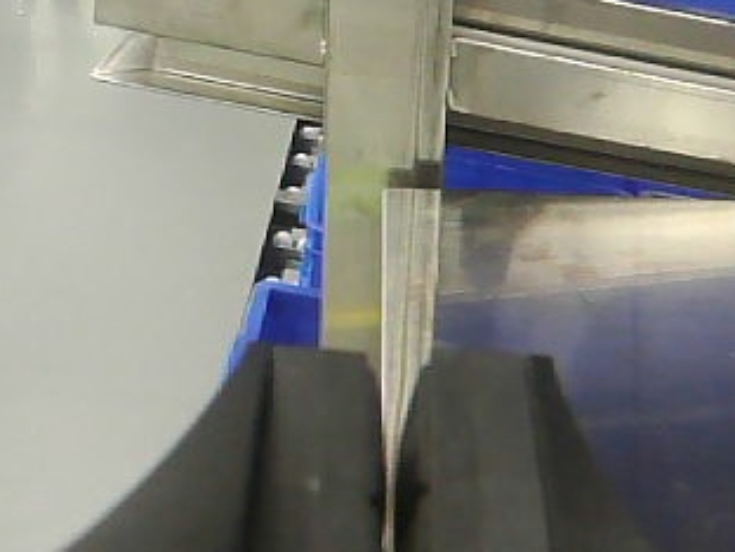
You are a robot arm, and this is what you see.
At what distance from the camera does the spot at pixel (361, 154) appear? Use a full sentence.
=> The image puts the spot at pixel (361, 154) at a depth of 23.0 inches.
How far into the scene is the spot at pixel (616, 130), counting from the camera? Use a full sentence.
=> The distance from the camera to the spot at pixel (616, 130) is 23.3 inches.
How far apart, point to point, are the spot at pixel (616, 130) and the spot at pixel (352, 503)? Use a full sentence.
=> As the crow flies, the spot at pixel (616, 130) to the spot at pixel (352, 503) is 20.5 inches.
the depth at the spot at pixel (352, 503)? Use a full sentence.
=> The spot at pixel (352, 503) sits 3.8 inches from the camera.
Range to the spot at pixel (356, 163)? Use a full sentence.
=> Seen from the camera, the spot at pixel (356, 163) lies at a depth of 23.1 inches.
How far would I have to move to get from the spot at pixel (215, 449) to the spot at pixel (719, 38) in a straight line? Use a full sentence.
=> The spot at pixel (215, 449) and the spot at pixel (719, 38) sit about 22.2 inches from each other.
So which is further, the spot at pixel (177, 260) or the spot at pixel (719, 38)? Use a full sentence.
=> Between the spot at pixel (177, 260) and the spot at pixel (719, 38), the greater distance from the camera belongs to the spot at pixel (177, 260).
